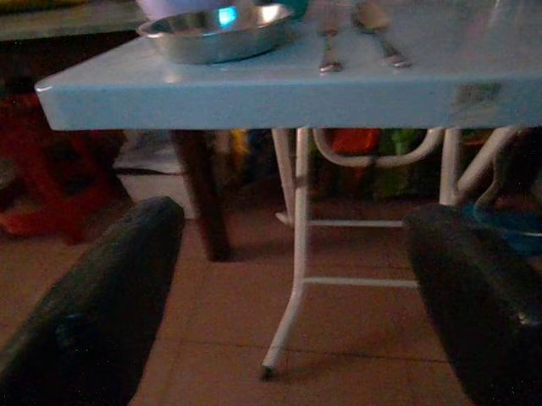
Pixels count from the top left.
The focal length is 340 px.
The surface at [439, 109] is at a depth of 27.1 cm.
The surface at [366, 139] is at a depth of 105.9 cm.
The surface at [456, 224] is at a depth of 8.2 cm.
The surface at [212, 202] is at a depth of 96.9 cm.
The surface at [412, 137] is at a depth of 101.4 cm.
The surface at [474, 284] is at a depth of 6.8 cm.
